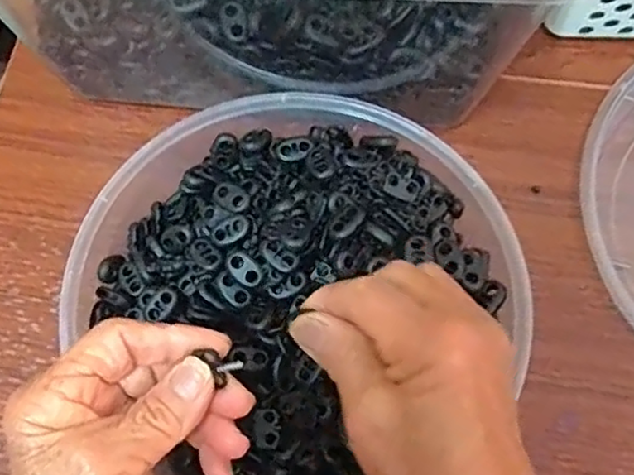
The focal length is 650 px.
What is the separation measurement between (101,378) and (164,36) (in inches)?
7.20

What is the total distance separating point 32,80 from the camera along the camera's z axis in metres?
0.409

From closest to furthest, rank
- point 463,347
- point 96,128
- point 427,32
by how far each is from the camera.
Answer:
point 463,347
point 427,32
point 96,128

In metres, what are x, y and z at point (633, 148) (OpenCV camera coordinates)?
(0.184, -0.052, 0.402)

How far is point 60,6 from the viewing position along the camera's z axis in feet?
1.161

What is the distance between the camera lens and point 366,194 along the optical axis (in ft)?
1.102

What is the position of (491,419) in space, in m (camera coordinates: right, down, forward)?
(0.059, 0.062, 0.226)

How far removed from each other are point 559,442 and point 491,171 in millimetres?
155

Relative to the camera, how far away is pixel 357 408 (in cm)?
23.4

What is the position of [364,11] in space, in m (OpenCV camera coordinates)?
(0.023, -0.111, 0.326)

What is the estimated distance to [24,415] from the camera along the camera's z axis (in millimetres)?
227

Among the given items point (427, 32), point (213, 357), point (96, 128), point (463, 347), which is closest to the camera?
point (463, 347)

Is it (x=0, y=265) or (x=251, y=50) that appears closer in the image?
(x=251, y=50)

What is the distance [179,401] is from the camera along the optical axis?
0.808ft

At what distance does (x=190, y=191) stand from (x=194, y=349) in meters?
0.138

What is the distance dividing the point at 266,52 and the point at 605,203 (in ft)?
0.695

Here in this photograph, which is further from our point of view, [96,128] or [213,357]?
[96,128]

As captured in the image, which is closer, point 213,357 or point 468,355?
point 468,355

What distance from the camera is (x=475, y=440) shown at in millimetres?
220

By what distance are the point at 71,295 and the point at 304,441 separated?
0.139 metres

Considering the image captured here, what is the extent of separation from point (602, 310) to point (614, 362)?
2.8 cm

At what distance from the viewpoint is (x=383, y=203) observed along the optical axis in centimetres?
33.2

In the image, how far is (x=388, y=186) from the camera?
331 millimetres
